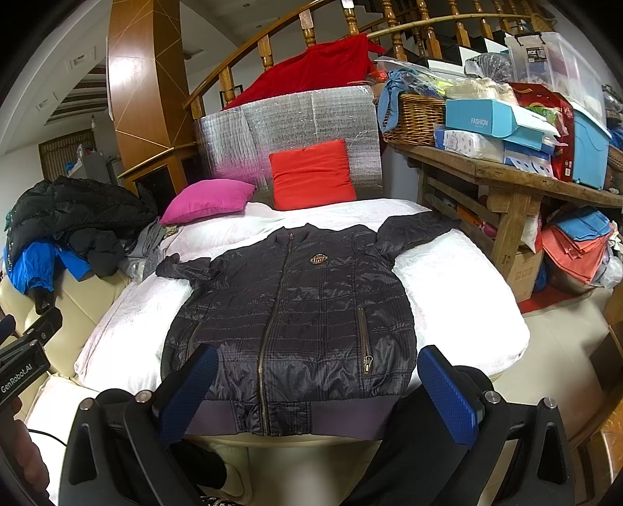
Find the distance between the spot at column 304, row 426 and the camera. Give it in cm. 33.5 cm
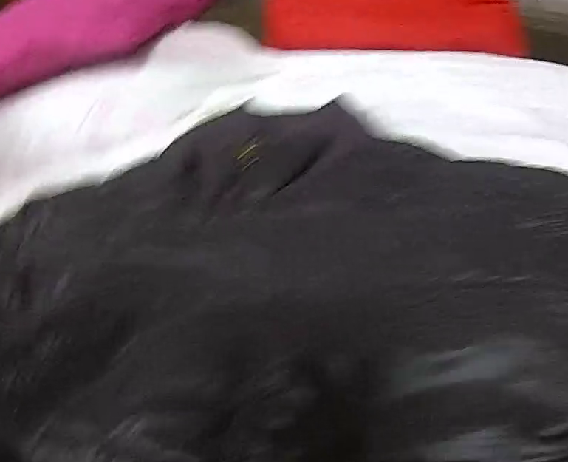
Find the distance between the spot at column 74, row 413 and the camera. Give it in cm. 20.4 cm
